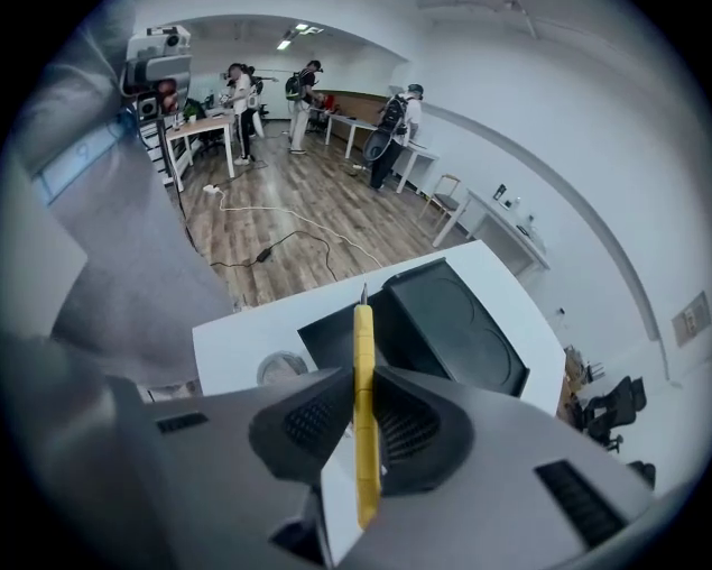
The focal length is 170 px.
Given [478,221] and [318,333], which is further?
[478,221]

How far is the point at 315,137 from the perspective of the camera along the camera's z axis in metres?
3.351

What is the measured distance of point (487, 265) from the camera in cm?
47.8

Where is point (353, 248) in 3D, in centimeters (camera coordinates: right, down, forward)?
(-2.1, -32.5, 147.1)

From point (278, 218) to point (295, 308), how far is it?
1.503 metres

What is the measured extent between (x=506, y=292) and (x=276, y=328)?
2.092ft

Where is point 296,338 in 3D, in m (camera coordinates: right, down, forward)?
(-0.088, 0.079, 0.237)

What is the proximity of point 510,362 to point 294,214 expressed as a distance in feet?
5.833

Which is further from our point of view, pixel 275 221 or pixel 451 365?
pixel 275 221

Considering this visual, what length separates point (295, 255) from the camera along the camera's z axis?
1.274 metres

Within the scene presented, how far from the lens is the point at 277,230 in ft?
4.482

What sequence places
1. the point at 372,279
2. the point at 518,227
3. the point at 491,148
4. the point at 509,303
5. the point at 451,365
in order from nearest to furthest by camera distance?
the point at 451,365 → the point at 372,279 → the point at 509,303 → the point at 518,227 → the point at 491,148

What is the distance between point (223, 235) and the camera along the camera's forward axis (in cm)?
119.4

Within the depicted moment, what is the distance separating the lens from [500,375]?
17.2 centimetres

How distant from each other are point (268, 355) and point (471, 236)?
2.761m

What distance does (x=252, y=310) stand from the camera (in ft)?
0.792

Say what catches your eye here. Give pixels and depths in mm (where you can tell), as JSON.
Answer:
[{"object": "yellow utility knife", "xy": [364, 379]}, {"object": "open black box", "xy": [454, 323], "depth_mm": 206}]

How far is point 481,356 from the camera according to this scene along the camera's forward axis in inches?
7.27
